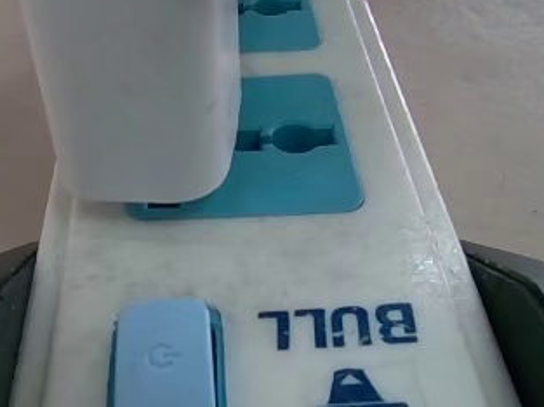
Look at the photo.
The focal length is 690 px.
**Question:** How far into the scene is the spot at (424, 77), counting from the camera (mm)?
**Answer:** 172 millimeters

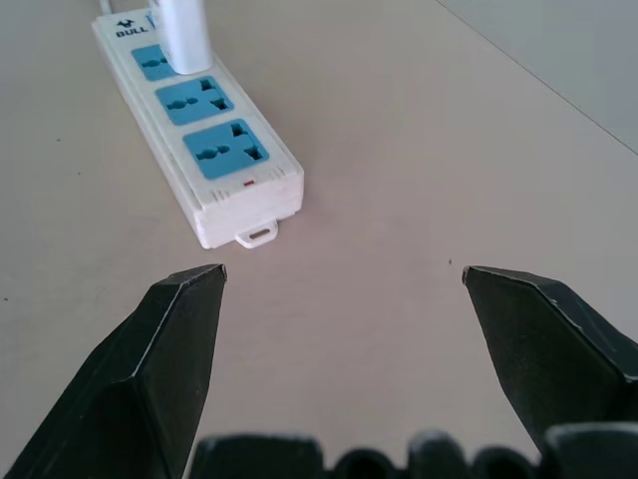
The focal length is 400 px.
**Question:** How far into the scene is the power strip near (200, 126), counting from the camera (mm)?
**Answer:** 212 millimeters

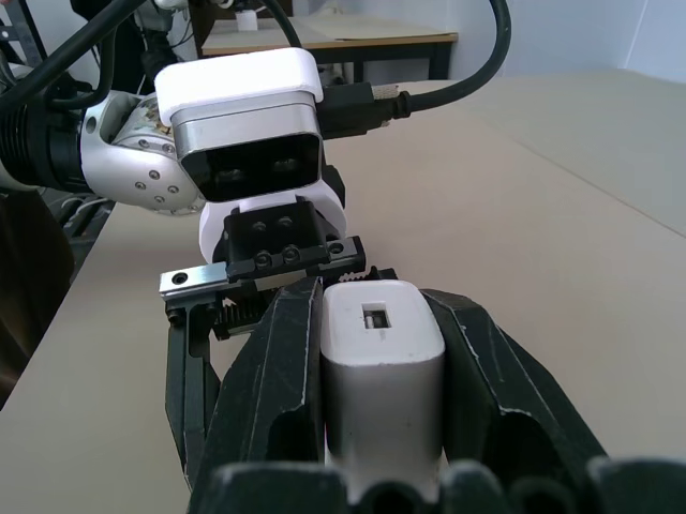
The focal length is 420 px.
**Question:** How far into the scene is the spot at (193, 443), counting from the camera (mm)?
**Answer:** 111 millimeters

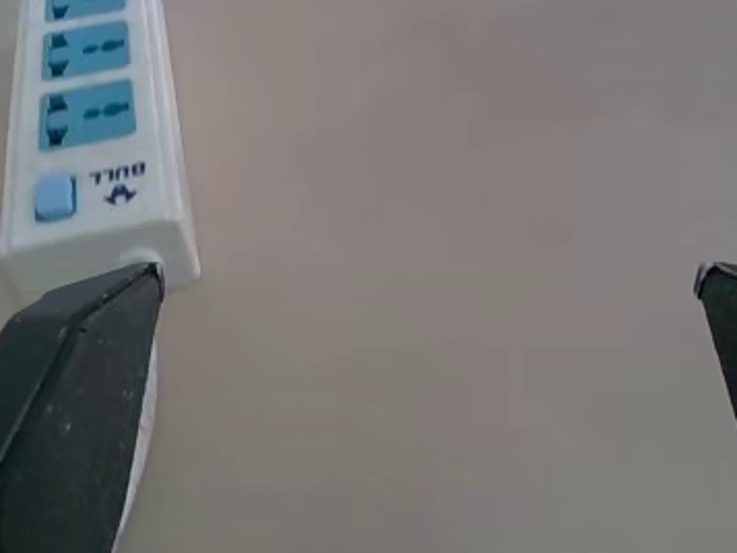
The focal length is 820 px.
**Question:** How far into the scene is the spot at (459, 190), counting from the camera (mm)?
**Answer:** 301 millimeters

